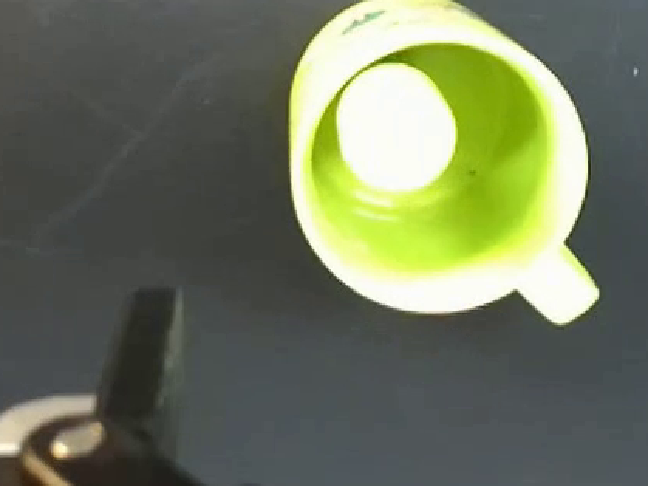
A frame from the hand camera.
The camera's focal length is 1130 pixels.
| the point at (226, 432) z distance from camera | 46.3 cm |
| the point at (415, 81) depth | 31.5 cm |
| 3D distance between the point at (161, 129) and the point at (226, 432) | 12.9 cm |
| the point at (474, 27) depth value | 32.9 cm |
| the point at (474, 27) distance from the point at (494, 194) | 8.1 cm |
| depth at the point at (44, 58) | 40.6 cm |
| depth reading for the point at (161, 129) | 41.8 cm |
